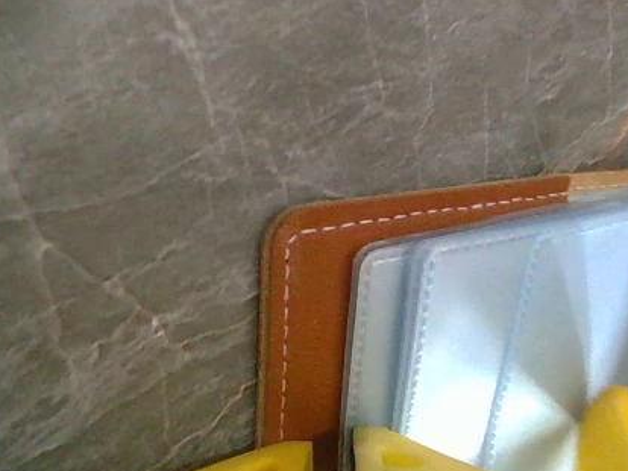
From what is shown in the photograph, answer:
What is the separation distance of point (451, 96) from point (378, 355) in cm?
4.0

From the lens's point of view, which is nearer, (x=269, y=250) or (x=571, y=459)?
(x=269, y=250)

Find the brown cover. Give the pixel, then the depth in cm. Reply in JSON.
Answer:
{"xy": [304, 286], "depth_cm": 8.0}

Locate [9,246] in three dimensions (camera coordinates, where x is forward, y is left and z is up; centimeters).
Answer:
(6.0, 3.1, -0.1)

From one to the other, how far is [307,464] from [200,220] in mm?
38

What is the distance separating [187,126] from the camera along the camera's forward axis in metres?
0.067

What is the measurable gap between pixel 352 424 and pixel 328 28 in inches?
2.25

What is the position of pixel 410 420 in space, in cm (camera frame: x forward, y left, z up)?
(9.4, -1.5, -2.9)

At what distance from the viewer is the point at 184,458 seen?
0.083 m

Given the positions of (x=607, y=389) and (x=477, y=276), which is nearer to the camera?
(x=477, y=276)

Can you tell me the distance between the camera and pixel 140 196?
0.066m

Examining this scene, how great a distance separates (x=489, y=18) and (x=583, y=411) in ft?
0.260

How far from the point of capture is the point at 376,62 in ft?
0.256

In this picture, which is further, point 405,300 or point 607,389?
point 607,389

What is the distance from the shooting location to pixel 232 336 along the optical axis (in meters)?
0.080

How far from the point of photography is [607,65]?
107 mm

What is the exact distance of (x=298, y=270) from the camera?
7.9cm

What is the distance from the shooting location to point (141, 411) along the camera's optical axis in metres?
0.076
